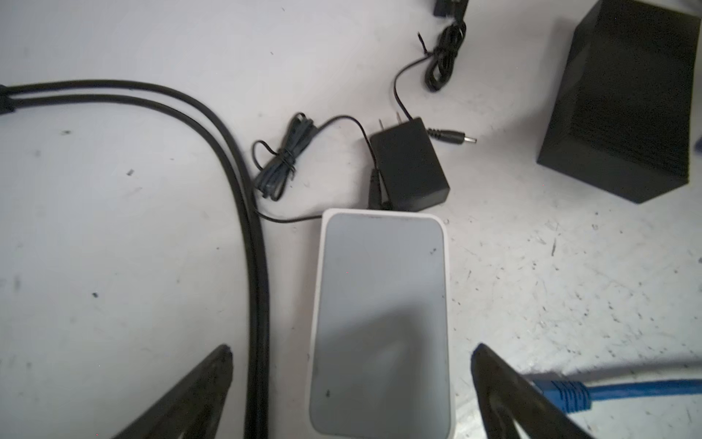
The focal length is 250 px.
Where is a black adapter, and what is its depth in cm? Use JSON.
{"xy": [415, 183], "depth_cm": 14.4}
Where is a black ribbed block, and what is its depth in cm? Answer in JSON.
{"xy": [618, 134], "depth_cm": 14.9}
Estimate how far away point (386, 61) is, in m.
0.209
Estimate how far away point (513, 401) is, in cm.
7.0
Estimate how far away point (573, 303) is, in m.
0.145
